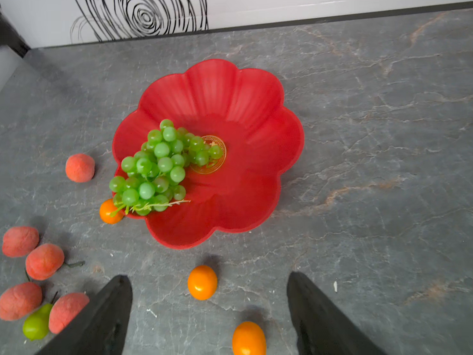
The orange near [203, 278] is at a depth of 232 millimetres.
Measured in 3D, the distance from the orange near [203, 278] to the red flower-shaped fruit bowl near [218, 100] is 235 millimetres.
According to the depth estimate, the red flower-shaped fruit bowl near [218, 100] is 340 millimetres from the camera.
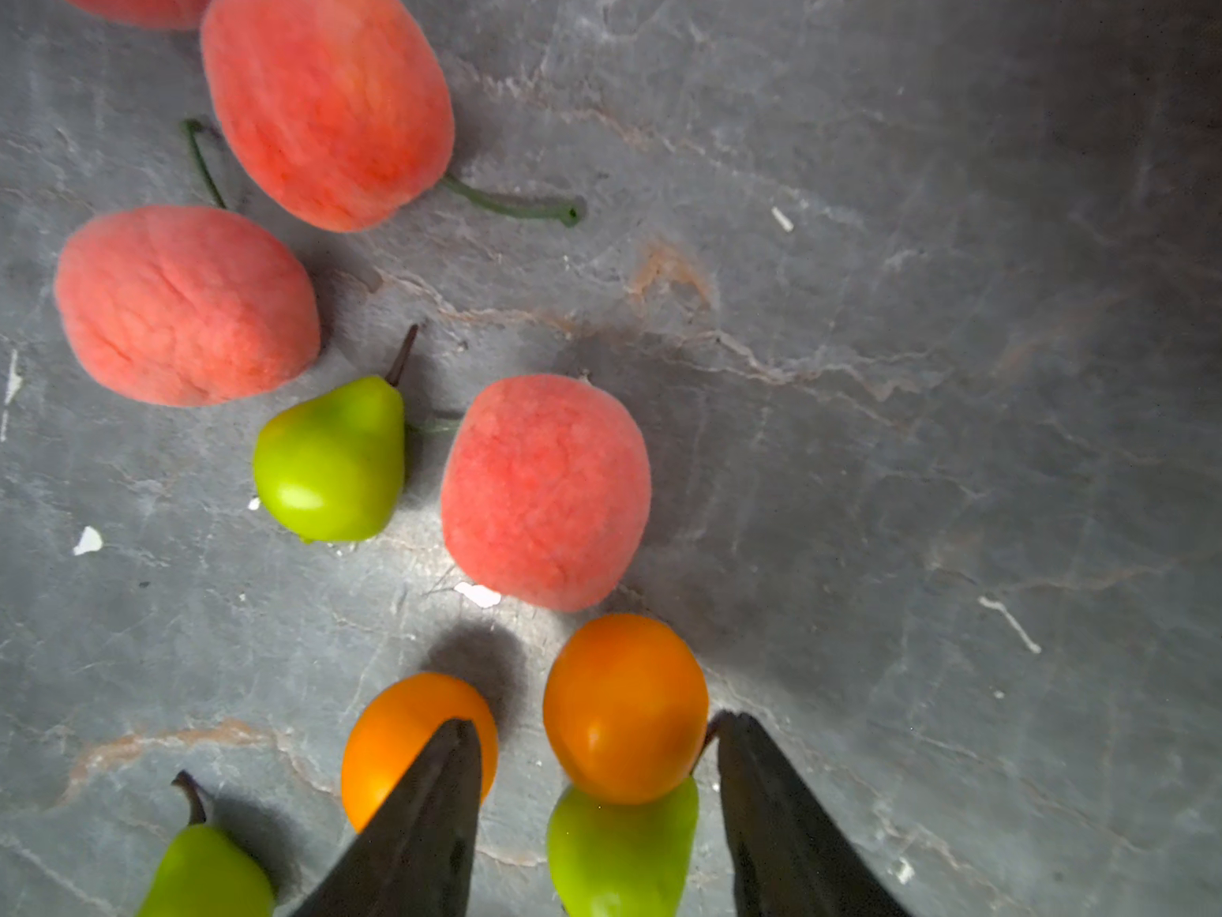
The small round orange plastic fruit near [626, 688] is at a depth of 99 millimetres.
